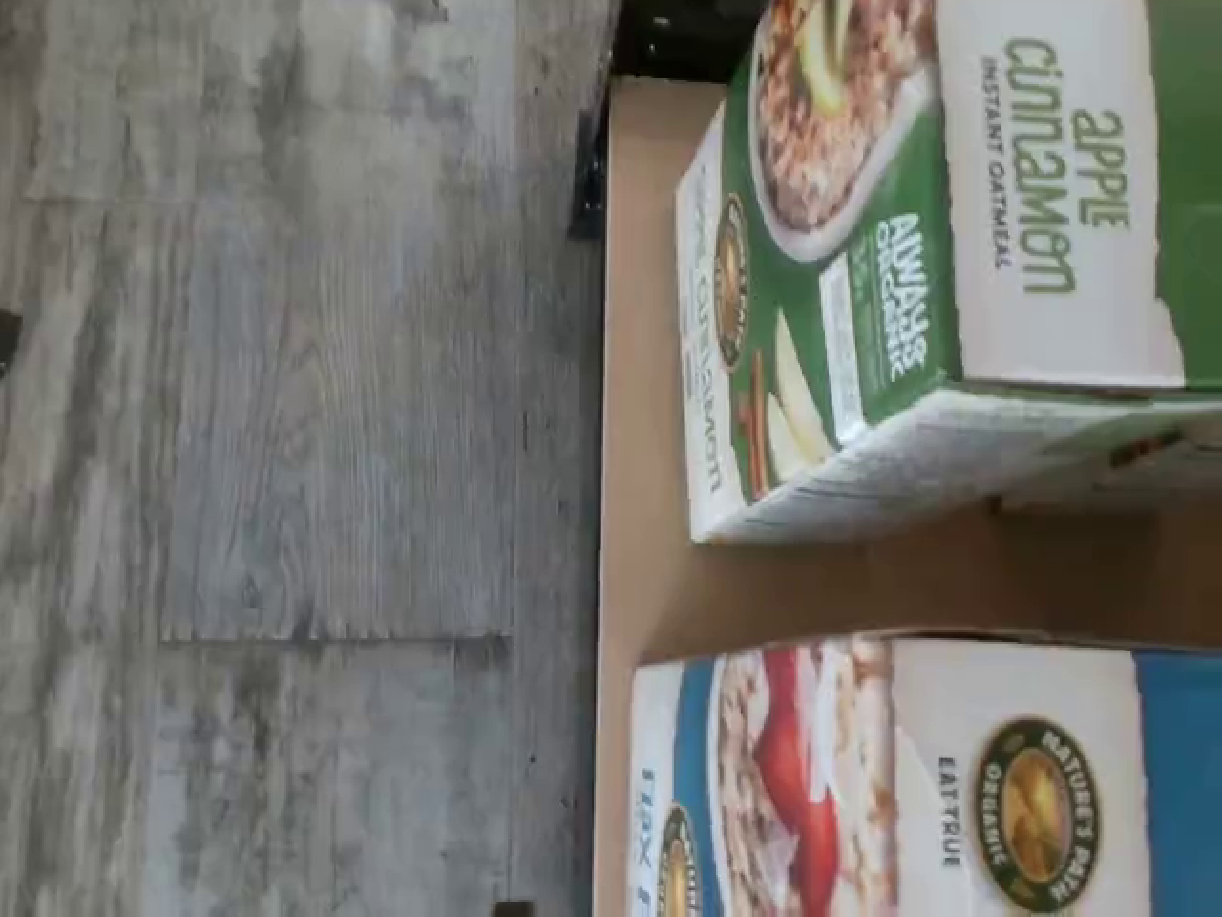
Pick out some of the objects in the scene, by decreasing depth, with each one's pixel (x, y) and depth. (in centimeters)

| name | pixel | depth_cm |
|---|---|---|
| brown cardboard tray | [1138, 579] | 40.9 |
| green oatmeal box | [932, 255] | 20.0 |
| blue oatmeal box | [858, 774] | 18.6 |

